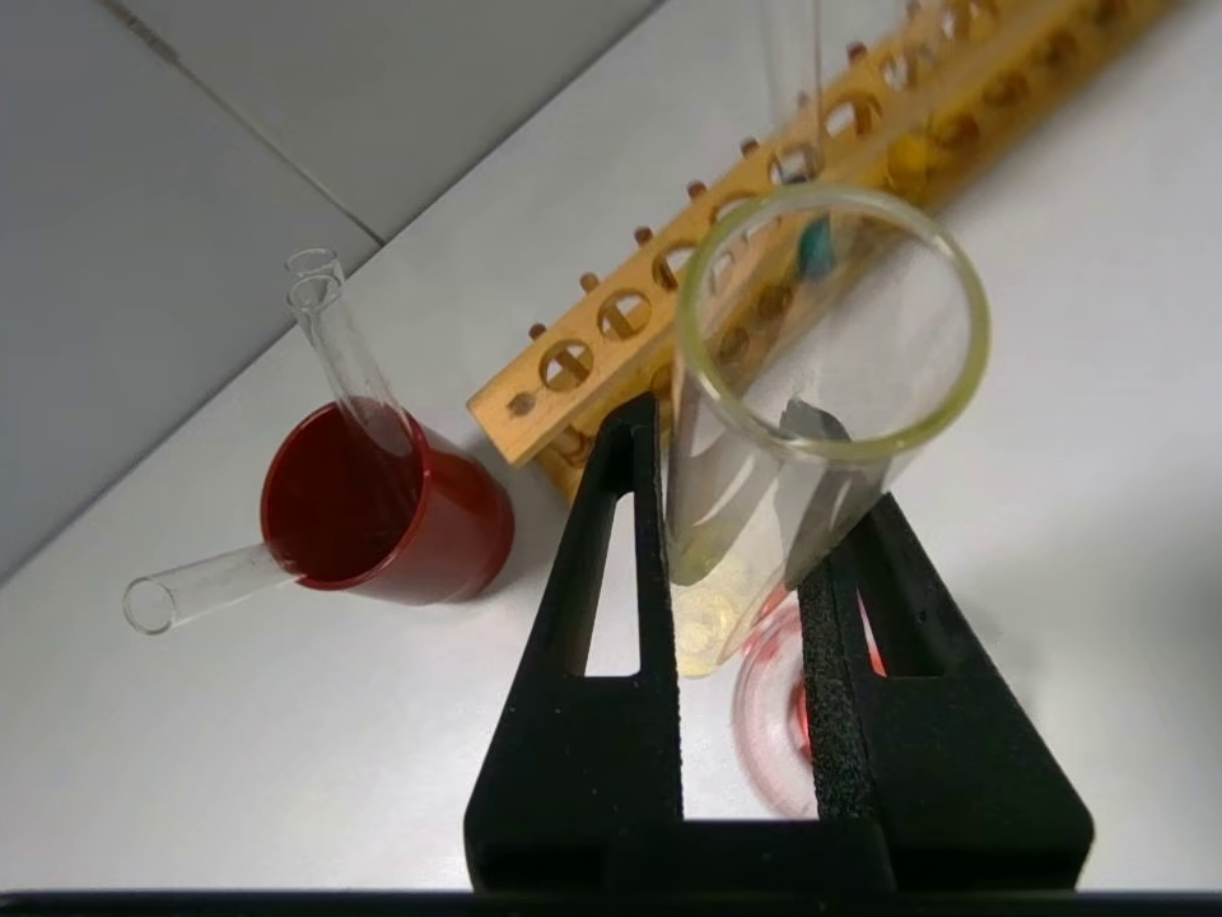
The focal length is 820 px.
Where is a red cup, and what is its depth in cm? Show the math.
Position in the image: (350, 526)
Edges: (263, 485), (513, 528)
Apparent size = sqrt((513 - 263)^2 + (528 - 485)^2) = 254 px
Real size: about 11.1 cm
Depth = focal length * real size / apparent size = 820 * 11.1 / 254 = 35.8 cm
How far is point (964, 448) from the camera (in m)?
0.36
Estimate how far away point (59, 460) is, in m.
0.46
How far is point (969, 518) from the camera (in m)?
0.35
